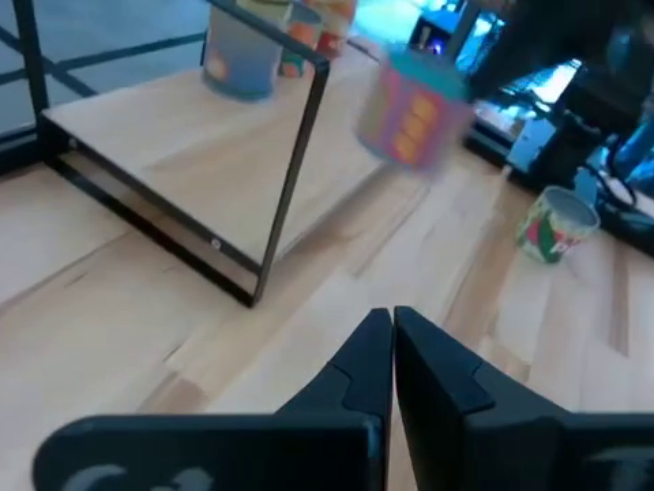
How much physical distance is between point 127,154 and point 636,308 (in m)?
0.51

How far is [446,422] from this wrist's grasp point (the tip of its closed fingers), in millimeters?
45

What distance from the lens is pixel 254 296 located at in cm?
30.4

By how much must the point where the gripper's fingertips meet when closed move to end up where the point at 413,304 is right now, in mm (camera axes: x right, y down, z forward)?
(56, 29, 252)

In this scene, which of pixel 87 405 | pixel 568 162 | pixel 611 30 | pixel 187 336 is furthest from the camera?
pixel 568 162

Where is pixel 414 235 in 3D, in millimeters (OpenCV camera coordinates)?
(86, -10, 427)

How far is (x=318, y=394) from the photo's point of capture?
6.4 centimetres

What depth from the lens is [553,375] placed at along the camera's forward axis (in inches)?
13.83

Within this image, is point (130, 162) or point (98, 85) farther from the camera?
point (98, 85)

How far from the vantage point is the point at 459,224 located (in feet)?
1.52

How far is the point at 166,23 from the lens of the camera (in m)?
2.54

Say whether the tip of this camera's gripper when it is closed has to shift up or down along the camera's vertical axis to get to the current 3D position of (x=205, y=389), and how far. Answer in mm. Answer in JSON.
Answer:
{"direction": "down", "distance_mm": 64}

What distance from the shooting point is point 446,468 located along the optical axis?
66mm

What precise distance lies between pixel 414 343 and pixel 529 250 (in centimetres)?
42.8

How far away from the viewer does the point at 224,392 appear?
26.5cm

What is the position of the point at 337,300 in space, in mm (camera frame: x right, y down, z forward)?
(8, 43, 340)

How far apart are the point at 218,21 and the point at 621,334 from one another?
0.47 meters

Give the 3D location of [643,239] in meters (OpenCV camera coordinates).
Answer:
(0.405, -0.008, 0.538)

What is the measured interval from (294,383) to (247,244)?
0.09 m

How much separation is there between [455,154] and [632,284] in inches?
10.26

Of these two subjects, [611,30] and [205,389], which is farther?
[205,389]

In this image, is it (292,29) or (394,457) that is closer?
(394,457)

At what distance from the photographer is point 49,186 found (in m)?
0.34

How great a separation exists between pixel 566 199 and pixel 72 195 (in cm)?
45.9

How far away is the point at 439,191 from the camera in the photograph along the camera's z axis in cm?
49.6

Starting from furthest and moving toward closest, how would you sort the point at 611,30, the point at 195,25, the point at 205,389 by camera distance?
the point at 195,25, the point at 205,389, the point at 611,30

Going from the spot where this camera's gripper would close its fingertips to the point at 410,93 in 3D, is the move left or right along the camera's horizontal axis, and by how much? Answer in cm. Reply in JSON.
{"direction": "right", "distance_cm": 2.9}
